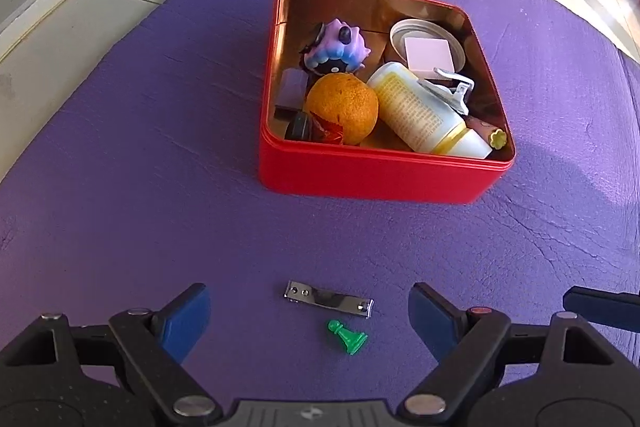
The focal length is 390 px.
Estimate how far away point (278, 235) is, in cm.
27.3
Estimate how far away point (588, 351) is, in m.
0.069
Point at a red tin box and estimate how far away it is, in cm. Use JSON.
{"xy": [378, 177], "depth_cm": 26.5}
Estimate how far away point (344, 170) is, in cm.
25.7
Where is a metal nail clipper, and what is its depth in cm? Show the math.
Pixel: (328, 299)
Edges: (285, 289), (371, 309)
Span in pixels = √((371 − 285)² + (309 − 289)²) = 88 px
Actual span ≈ 5.7 cm
Depth = focal length × actual span ÷ span in pixels = 390 × 5.7 ÷ 88 = 25.3 cm
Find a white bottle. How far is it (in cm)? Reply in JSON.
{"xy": [425, 116], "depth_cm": 27.5}
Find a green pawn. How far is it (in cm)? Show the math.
Pixel: (347, 337)
Edges: (327, 329), (362, 346)
Span in pixels = √((362 − 327)² + (346 − 329)²) = 39 px
Actual span ≈ 2.5 cm
Depth = focal length × actual span ÷ span in pixels = 390 × 2.5 ÷ 39 = 25.0 cm
